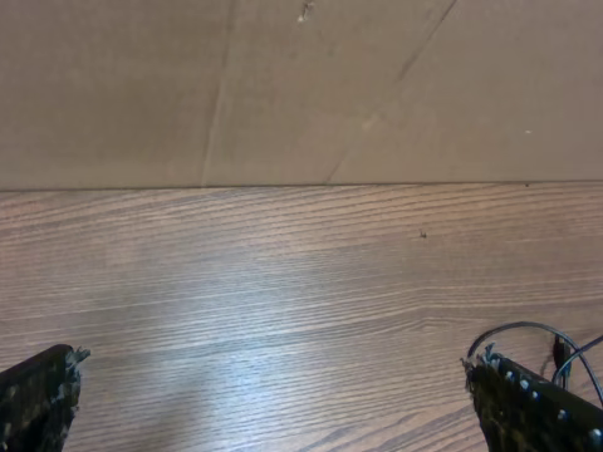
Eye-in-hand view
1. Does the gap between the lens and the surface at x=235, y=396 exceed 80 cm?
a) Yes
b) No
b
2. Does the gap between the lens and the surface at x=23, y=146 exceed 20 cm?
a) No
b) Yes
b
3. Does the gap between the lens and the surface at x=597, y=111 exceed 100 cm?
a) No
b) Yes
a
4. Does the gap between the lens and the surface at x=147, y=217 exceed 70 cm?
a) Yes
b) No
b
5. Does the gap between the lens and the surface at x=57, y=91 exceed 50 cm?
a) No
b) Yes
a
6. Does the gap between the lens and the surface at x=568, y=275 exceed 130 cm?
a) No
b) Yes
a
